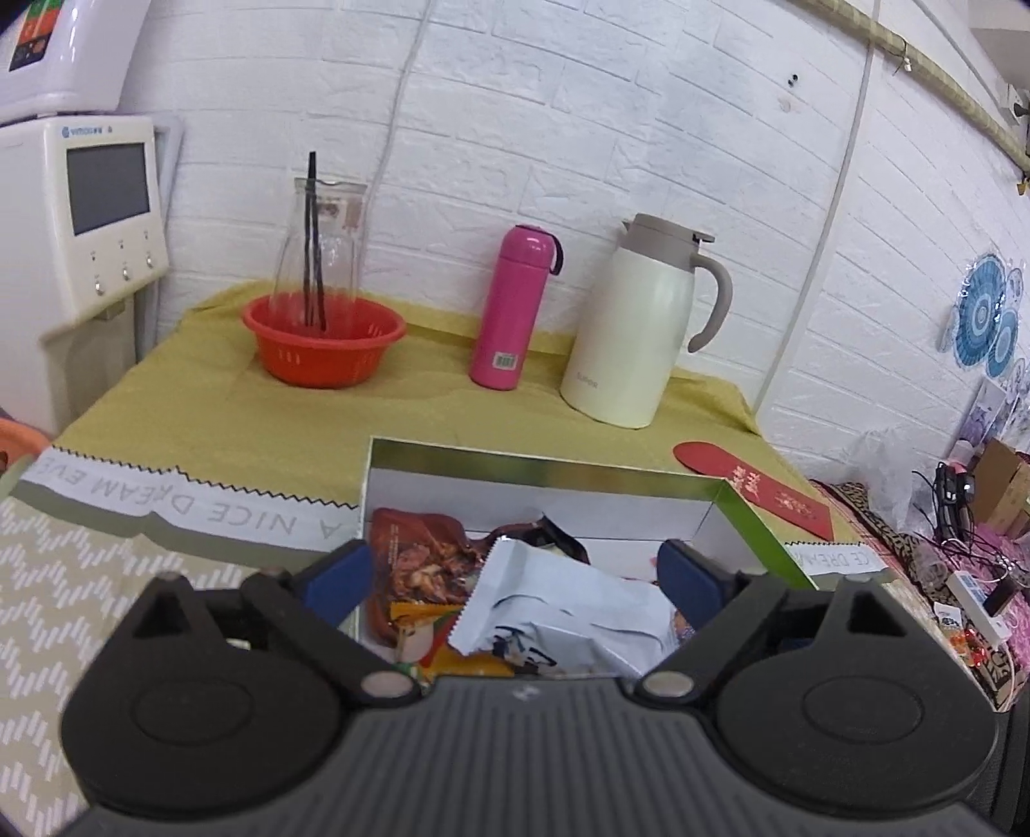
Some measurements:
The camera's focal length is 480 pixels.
The straight-line distance between the pink bottle at column 527, row 251 and the red bowl at column 302, row 361 is twenty-seven centimetres.
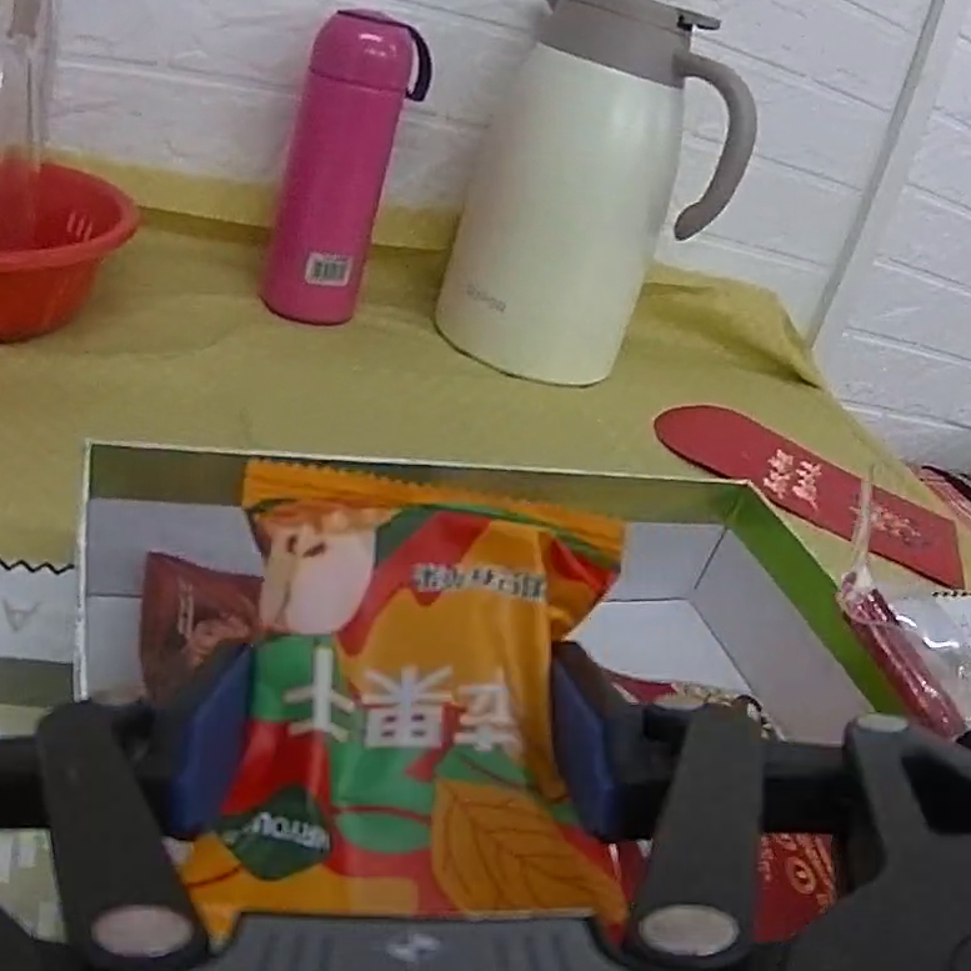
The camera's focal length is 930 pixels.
The straight-line distance between the orange chip bag at column 394, row 784 and the pink bottle at column 360, row 68 is forty-eight centimetres.
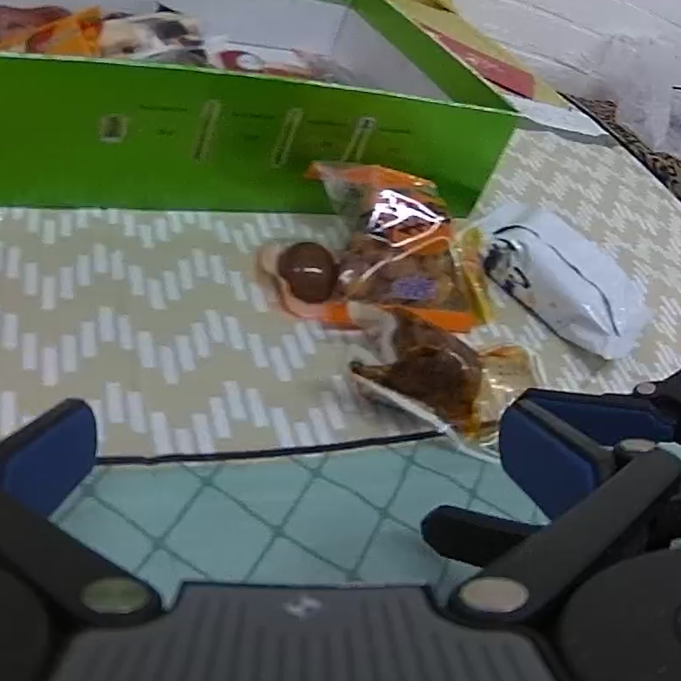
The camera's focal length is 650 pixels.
The straight-line distance between the green box at column 25, row 129 and the round chocolate at column 304, row 266 is twelve centimetres.
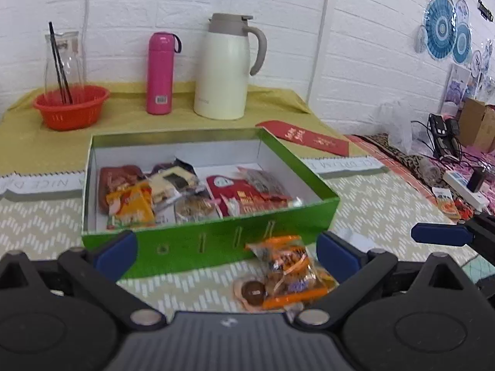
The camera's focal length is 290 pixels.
The straight-line distance between the cream thermos jug at column 221, row 89 and the round chocolate at column 253, row 291 is fifty centimetres.
